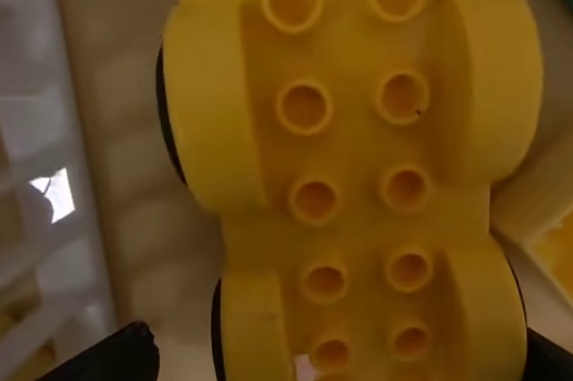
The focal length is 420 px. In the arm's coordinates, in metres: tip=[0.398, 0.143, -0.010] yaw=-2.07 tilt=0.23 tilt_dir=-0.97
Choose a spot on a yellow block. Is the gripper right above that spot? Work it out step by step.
Yellow block: pixel (570, 206)
Where the gripper would land: (325, 347)
Error right in the image ~ 0.047 m
Error up in the image ~ 0.035 m
Image right, in the arm's axes = (cos(yaw), sin(yaw)) = (cos(-2.07), sin(-2.07)) = (-0.479, -0.878)
Image up, in the arm's axes = (-sin(yaw), cos(yaw)) = (0.878, -0.479)
Move = error right * image right + error up * image up = 0.047 * (-0.479, -0.878) + 0.035 * (0.878, -0.479) = (0.008, -0.058) m
Goal = tip + move = (0.398, 0.143) + (0.008, -0.058) = (0.406, 0.085) m
Distance to move = sqrt(0.008**2 + (-0.058)**2) = 0.059 m
Lined up (within 0.02 m)? 0.059 >= 0.02, so no
